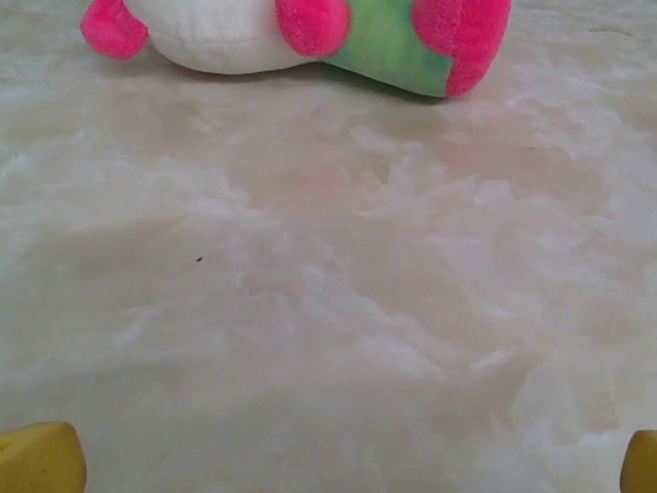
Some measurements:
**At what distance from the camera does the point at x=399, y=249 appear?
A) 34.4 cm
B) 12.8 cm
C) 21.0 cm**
C

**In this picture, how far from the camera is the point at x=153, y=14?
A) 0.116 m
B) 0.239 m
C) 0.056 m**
B

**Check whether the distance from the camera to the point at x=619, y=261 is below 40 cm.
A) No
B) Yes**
B

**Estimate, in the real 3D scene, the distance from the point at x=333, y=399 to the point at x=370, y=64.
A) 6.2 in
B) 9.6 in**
A

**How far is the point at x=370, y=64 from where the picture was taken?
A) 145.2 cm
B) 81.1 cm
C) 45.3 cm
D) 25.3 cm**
D

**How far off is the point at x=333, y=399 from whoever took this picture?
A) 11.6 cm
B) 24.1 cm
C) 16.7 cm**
C

